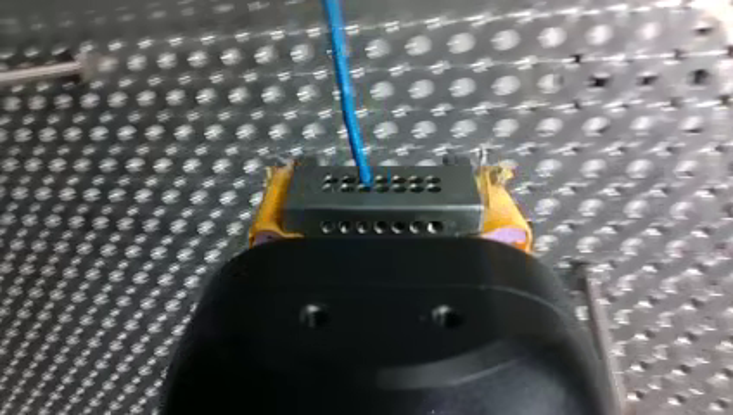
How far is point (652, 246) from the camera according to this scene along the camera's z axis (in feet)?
0.834

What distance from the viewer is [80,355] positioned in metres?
0.405

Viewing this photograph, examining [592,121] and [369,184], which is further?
[592,121]

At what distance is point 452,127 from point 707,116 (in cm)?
11.1

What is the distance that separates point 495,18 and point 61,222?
30.7 centimetres

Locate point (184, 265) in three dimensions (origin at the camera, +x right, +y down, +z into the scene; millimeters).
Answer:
(-119, 34, 341)

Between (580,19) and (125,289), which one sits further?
(125,289)

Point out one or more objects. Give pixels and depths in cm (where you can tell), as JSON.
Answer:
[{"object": "blue cable", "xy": [344, 85]}, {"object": "dark grey connector", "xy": [381, 197], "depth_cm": 11.3}]

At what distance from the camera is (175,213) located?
326 millimetres

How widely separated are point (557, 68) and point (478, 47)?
0.121 ft

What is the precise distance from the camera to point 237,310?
0.075 meters

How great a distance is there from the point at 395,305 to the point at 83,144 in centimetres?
31.3

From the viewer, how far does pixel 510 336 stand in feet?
0.231

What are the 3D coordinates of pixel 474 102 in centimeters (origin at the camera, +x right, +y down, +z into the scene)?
(5.3, -5.4, 25.1)

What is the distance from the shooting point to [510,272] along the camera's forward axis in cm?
8.3

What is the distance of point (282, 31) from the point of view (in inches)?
10.36

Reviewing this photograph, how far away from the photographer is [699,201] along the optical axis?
241 mm

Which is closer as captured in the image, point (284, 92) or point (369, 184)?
point (369, 184)
